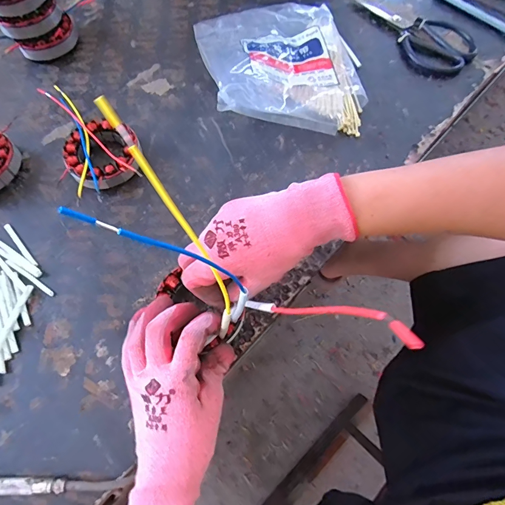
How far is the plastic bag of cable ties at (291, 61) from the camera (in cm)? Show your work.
Edge pixels: (201, 58), (356, 59)
Real span ≈ 20.6 cm
Apparent span = √((356 − 201)² + (59 − 58)²) = 155 px
Focal length ≈ 350 px
Distance from the camera = focal length × real span ÷ apparent span = 350 × 20.6 ÷ 155 = 46.5 cm
